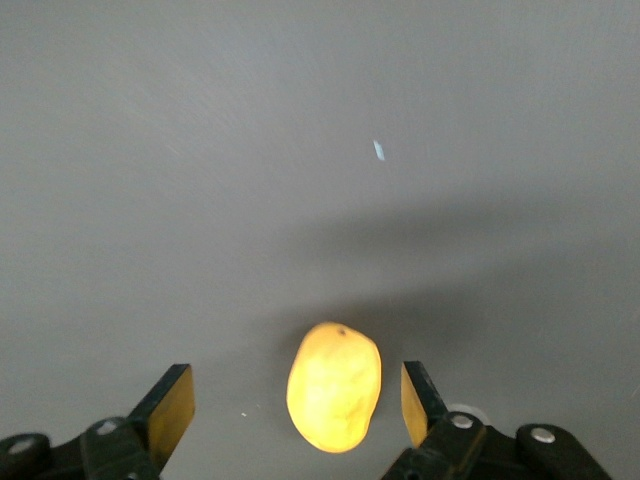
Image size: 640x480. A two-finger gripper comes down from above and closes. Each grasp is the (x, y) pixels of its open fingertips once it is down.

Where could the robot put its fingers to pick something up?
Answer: [[275, 368], [388, 389]]

